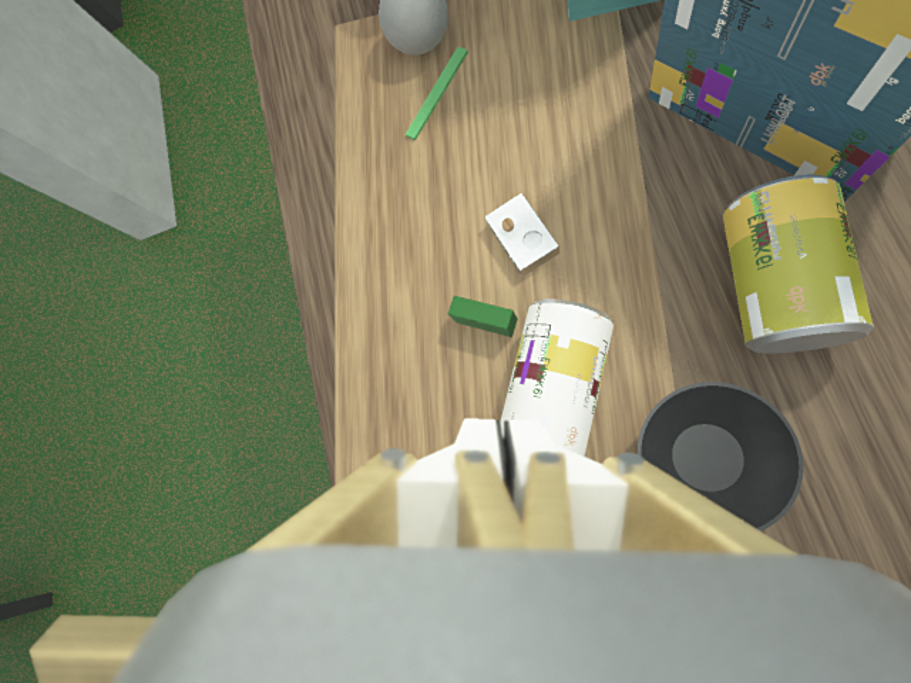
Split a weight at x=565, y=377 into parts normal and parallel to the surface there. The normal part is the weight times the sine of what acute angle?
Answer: Approximately 73°
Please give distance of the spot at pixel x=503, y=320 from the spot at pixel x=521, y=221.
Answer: Approximately 0.094m
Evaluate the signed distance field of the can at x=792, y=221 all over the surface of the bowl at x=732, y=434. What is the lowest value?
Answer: Approximately 0.030m
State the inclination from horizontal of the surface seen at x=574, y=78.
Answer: Approximately 0°
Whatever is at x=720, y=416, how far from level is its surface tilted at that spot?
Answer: Approximately 48°
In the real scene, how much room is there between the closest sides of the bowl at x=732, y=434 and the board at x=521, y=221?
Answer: Approximately 0.150m
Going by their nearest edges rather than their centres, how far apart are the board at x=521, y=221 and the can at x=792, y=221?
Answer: Approximately 0.125m
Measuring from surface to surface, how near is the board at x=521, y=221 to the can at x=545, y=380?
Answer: Approximately 0.040m
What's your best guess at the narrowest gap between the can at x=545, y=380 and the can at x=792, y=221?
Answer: Approximately 0.089m
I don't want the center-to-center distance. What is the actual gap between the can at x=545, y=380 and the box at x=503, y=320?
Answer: Approximately 0.013m
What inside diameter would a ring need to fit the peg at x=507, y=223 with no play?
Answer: Approximately 0.010m
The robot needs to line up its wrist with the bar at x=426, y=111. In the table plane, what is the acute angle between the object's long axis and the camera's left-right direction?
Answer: Approximately 59°
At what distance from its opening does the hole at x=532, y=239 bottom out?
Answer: Approximately 0.005m
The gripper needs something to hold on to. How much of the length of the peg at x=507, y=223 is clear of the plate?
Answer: Approximately 0.006m
